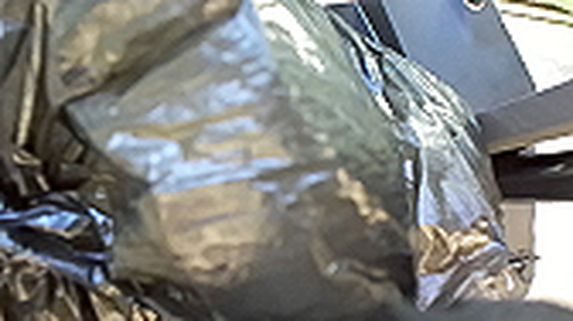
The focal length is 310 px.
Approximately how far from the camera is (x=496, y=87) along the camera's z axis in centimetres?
52.2

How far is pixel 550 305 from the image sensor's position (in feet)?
0.347

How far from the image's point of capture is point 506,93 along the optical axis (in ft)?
1.718

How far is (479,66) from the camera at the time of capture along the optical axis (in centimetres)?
52.3

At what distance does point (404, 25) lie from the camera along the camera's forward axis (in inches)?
19.39

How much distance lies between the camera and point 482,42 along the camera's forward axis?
0.539 metres

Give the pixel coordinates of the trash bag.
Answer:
(230, 172)

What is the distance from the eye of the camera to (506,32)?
562 mm

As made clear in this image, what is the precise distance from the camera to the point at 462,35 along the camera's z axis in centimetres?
52.6
